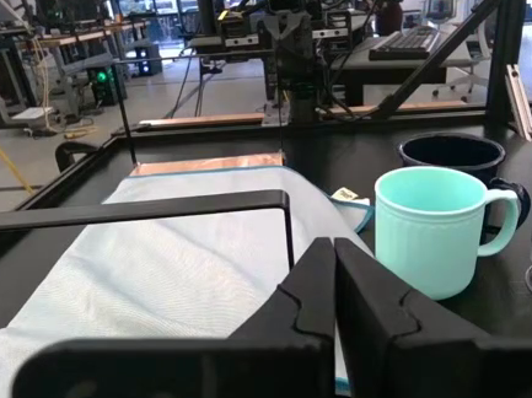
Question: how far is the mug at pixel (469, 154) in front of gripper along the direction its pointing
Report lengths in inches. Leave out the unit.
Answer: 12.1

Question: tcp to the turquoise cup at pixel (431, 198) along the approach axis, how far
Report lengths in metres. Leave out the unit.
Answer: 0.226

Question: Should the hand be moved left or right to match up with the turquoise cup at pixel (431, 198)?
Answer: right

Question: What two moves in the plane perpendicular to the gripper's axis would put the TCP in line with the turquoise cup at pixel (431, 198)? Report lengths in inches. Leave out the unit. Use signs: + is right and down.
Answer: [+4.2, +2.8]

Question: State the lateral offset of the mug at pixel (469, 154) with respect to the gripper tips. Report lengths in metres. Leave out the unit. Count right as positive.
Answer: +0.170

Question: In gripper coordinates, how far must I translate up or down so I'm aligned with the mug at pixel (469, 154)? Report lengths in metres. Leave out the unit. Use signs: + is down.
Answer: +0.052

